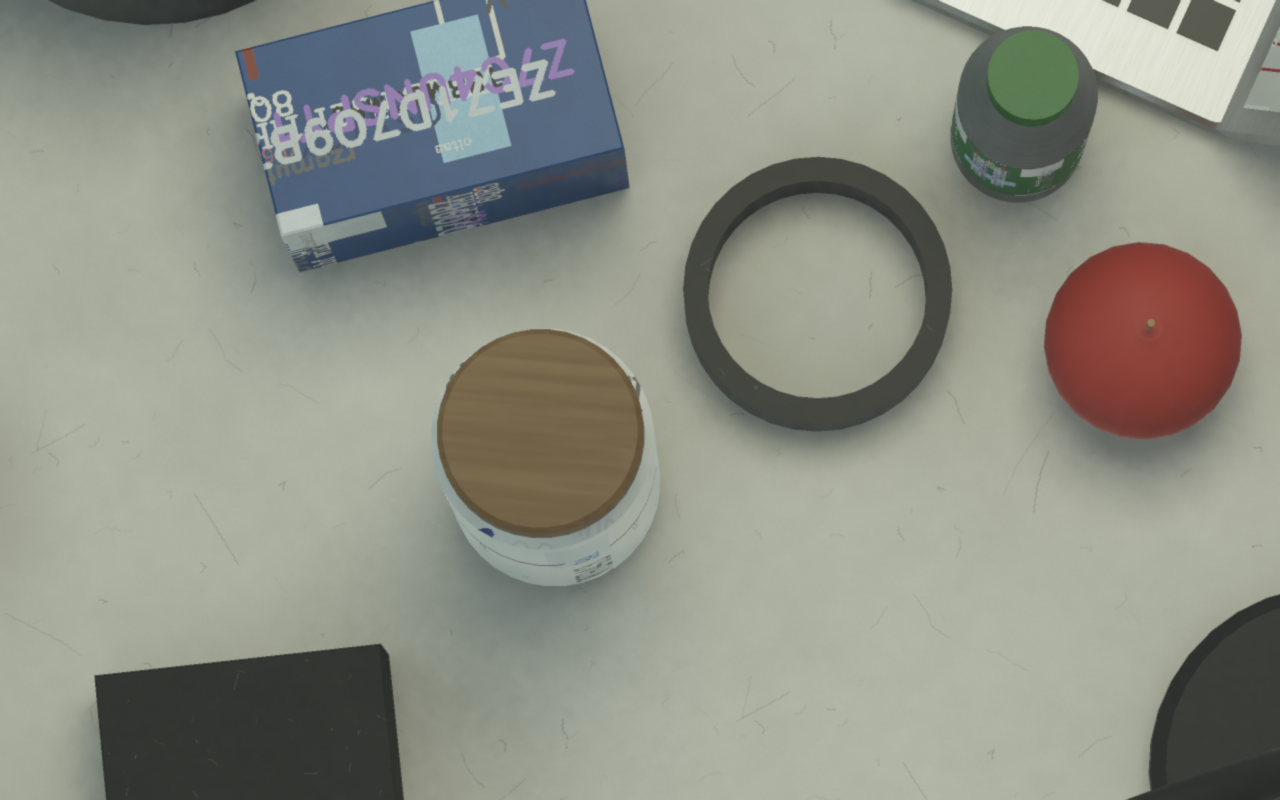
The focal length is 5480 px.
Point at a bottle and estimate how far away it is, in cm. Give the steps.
Position in the image: (1023, 113)
Opposite edges: (956, 101), (1090, 127)
Apparent size = sqrt((1090 - 956)^2 + (127 - 101)^2) = 136 px
Real size: about 4.6 cm
Depth = focal length * real size / apparent size = 5480 * 4.6 / 136 = 185.4 cm
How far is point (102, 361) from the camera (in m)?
1.921
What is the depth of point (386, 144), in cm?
185.1
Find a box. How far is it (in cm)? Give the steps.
Position in the image: (430, 123)
Opposite edges: (263, 162), (605, 75)
Apparent size = sqrt((605 - 263)^2 + (162 - 75)^2) = 353 px
Real size: about 11.9 cm
Depth = focal length * real size / apparent size = 5480 * 11.9 / 353 = 184.7 cm
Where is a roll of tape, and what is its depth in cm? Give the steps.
Position in the image: (825, 182)
Opposite edges: (817, 157), (817, 431)
Apparent size = 431 - 157 = 274 px
Real size: about 9.5 cm
Depth = focal length * real size / apparent size = 5480 * 9.5 / 274 = 190.0 cm
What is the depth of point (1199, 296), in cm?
185.9
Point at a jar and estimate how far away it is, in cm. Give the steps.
Position in the image: (547, 456)
Opposite edges: (437, 475), (654, 439)
Apparent size = sqrt((654 - 437)^2 + (475 - 439)^2) = 220 px
Real size: about 7.2 cm
Depth = focal length * real size / apparent size = 5480 * 7.2 / 220 = 179.3 cm
